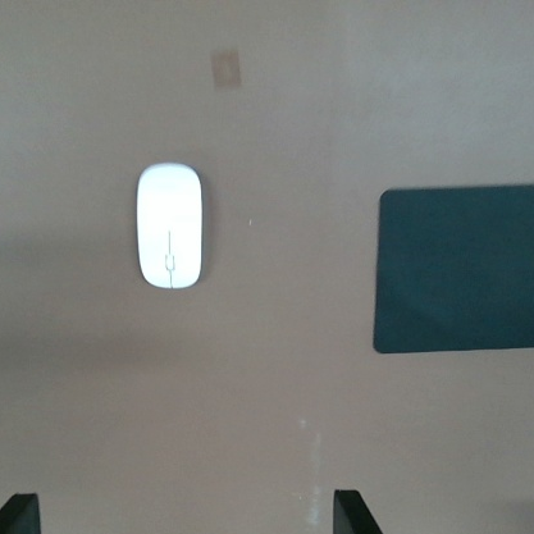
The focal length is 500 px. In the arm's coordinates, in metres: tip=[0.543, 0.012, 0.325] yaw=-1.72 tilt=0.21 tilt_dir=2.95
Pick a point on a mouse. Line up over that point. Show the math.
Mouse: pixel (169, 188)
Spot straight below the gripper: (212, 277)
Gap right in the image ≈ -0.037 m
Gap up in the image ≈ 0.084 m
Image right, in the arm's axes = (cos(yaw), sin(yaw)) = (cos(-1.72), sin(-1.72)) = (-0.149, -0.989)
Image up, in the arm's axes = (-sin(yaw), cos(yaw)) = (0.989, -0.149)
Move = gap right × image right + gap up × image up = -0.037 × (-0.149, -0.989) + 0.084 × (0.989, -0.149) = (0.089, 0.024) m
Target = tip + move = (0.543, 0.012) + (0.089, 0.024) = (0.632, 0.036) m
Length of the move = √(0.089² + 0.024²) = 0.092 m
Lined up before the move (within 0.02 m)? 0.092 ≥ 0.02, so no
